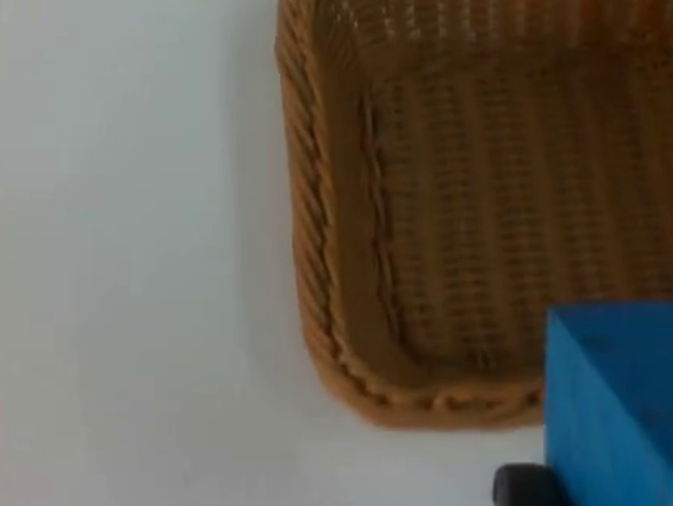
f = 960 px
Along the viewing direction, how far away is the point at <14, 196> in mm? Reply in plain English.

About 397 mm.

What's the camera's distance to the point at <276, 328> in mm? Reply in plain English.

About 373 mm.

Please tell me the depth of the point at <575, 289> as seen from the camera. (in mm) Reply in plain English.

The point at <575, 289> sits about 367 mm away.

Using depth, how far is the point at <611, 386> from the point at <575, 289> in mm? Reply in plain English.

It comes to 286 mm.

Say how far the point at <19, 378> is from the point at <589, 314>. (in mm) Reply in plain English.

I get 297 mm.

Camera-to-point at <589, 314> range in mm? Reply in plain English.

Approximately 111 mm.

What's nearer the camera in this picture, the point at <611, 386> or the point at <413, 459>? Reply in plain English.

It looks like the point at <611, 386> is nearer.

